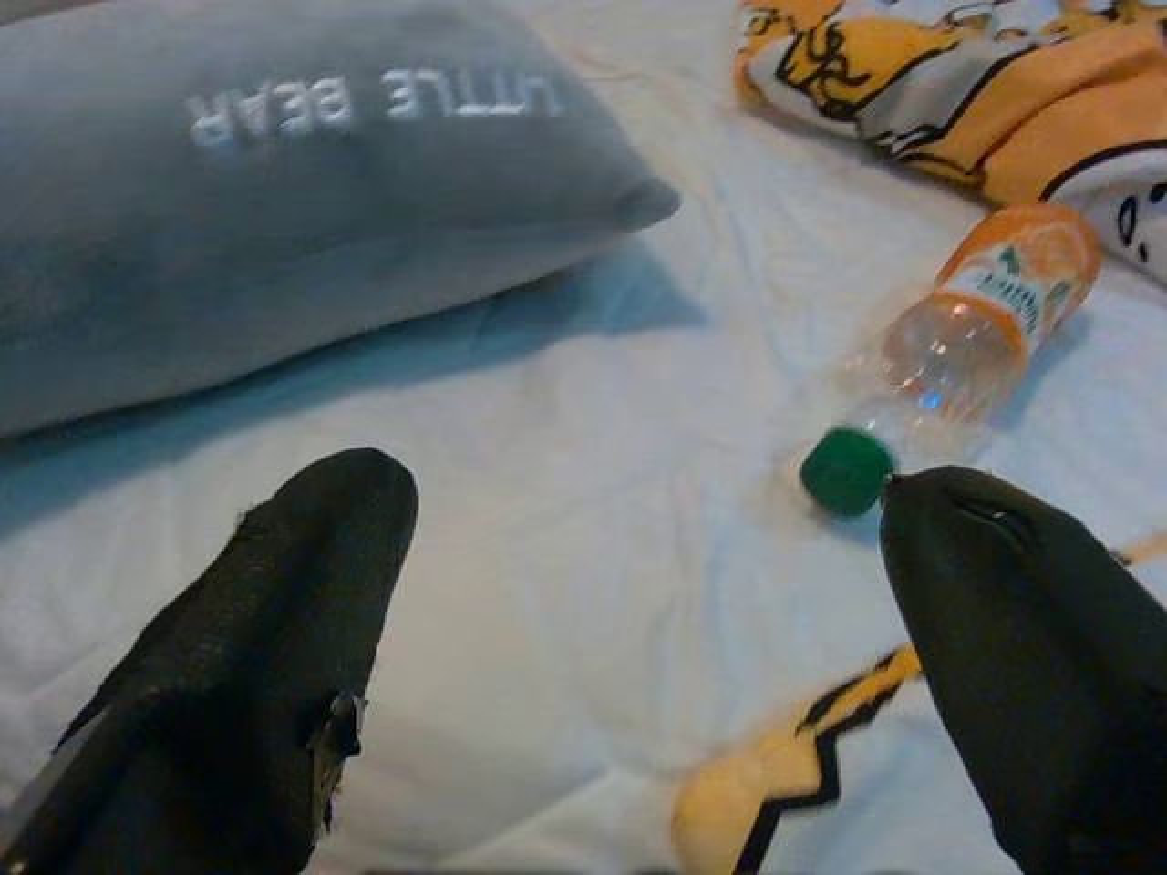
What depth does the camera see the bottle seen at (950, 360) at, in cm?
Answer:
29.2 centimeters
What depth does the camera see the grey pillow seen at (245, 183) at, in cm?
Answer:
28.1 centimeters
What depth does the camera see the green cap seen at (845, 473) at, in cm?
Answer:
26.0 centimeters
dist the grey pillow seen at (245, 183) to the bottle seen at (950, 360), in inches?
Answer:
11.2 inches
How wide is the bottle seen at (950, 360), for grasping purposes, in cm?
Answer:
5.2 centimeters
